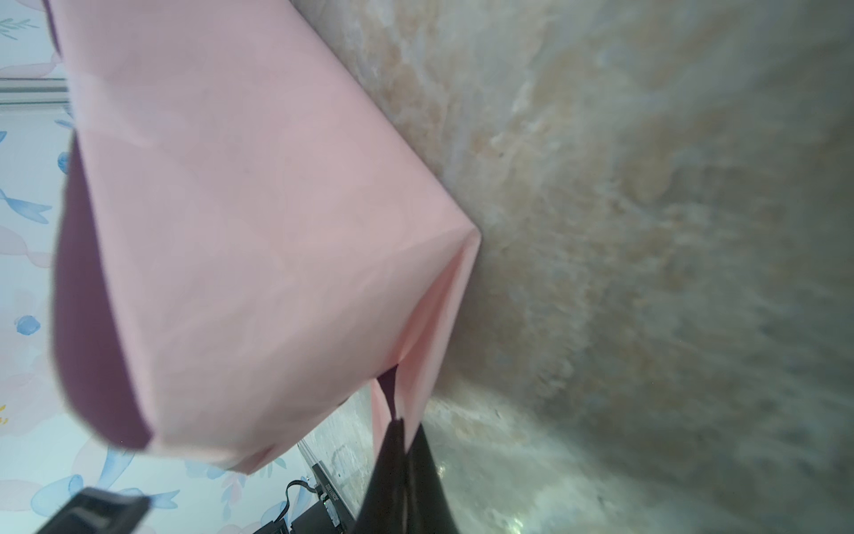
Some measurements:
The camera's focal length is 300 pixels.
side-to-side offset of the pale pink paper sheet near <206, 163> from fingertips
Maybe 39 mm left.

